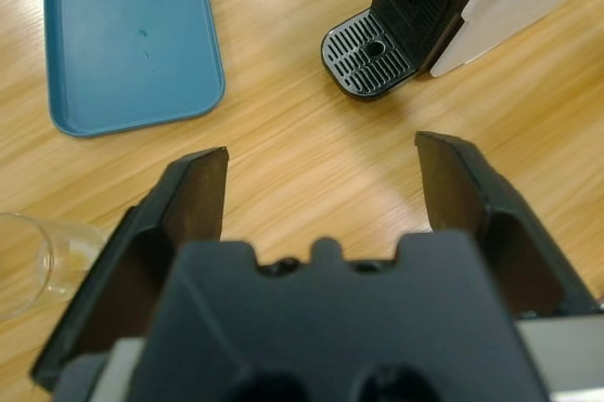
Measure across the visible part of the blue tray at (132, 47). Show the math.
Physical span ≈ 16.9 cm
Opposite edges: (46, 43), (211, 12)
Span in pixels = sqrt((211 - 46)^2 + (43 - 12)^2) = 168 px
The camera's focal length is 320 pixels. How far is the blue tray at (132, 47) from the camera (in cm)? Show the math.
Distance from the camera = focal length * physical span / span in pixels = 320 * 16.9 / 168 = 32.2 cm
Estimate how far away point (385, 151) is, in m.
0.324
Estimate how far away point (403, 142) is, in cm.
32.6
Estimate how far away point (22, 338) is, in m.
0.278
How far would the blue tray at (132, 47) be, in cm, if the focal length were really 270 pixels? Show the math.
Distance from the camera = focal length * physical span / span in pixels = 270 * 16.9 / 168 = 27.2 cm
